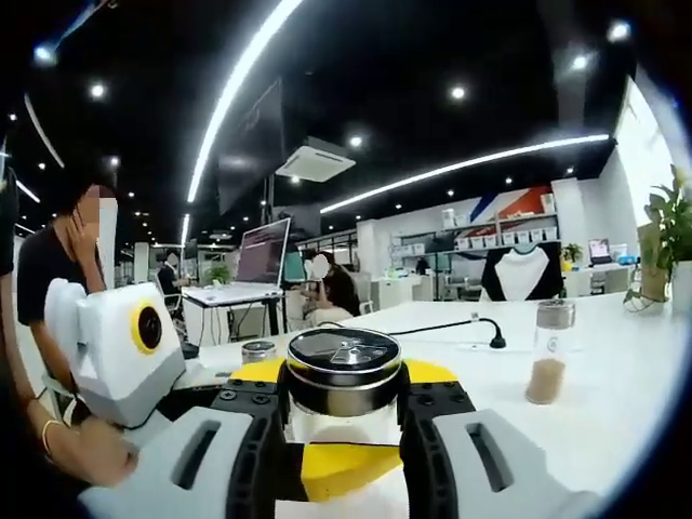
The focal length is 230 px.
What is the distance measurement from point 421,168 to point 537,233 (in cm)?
274.1

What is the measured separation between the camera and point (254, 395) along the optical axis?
67mm

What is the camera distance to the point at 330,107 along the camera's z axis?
239.8 centimetres

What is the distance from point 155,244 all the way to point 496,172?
879.1 cm

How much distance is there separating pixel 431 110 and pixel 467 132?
83.4 centimetres

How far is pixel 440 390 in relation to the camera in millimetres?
68

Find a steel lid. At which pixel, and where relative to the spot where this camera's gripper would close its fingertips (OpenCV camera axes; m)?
[344,362], offset (-0.011, -0.011, -0.037)

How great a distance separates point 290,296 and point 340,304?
1.664 ft

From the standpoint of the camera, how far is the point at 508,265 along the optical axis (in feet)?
3.074

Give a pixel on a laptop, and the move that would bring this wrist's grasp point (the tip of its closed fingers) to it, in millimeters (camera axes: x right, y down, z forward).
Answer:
(263, 261), offset (-297, -50, 651)

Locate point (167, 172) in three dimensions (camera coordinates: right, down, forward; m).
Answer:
(-3.202, -1.583, 2.991)

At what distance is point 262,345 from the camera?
0.855ft

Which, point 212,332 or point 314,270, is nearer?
point 212,332

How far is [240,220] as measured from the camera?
211.48 inches

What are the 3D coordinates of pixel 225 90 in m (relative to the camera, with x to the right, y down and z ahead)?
(-1.049, -1.504, 1.400)

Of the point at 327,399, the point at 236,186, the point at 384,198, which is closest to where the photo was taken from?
the point at 327,399

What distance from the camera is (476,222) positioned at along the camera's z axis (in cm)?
454.1

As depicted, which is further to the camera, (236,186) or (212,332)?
(212,332)

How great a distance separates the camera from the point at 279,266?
2.298 feet
